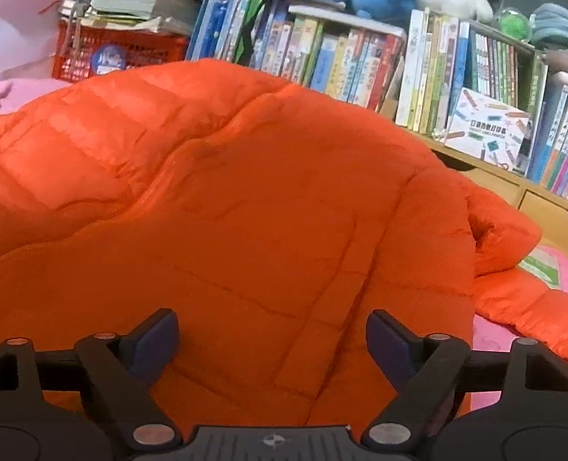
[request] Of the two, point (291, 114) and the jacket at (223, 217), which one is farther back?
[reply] Point (291, 114).
